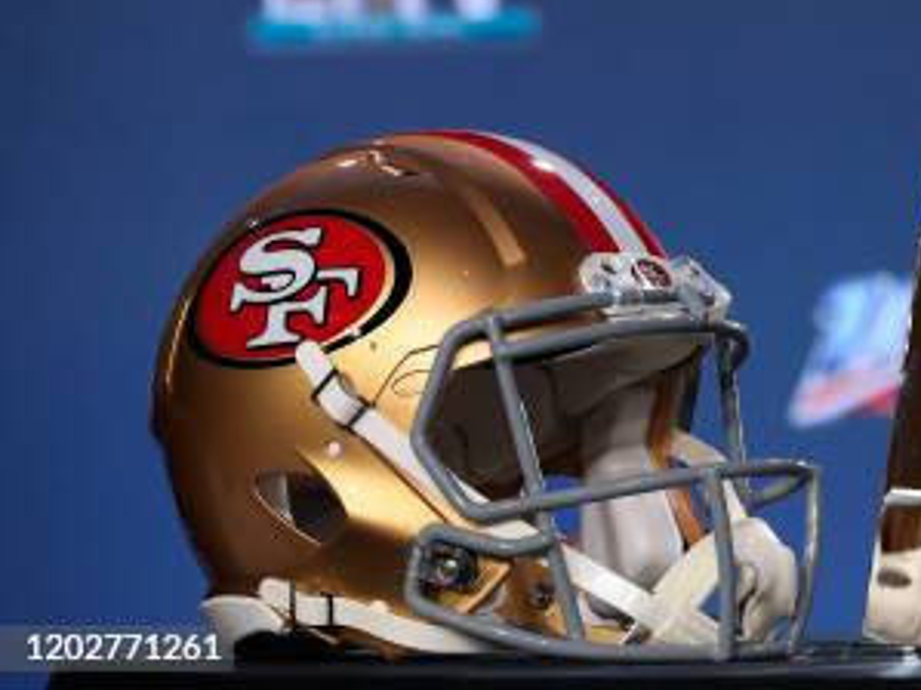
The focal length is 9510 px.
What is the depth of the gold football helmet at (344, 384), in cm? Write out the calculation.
Edge pixels: (195, 555), (797, 555)
Real size ≈ 30.1 cm
Size in pixels = 797 − 195 = 602 px
Depth = focal length × real size ÷ size in pixels = 9510 × 30.1 ÷ 602 = 475.5 cm
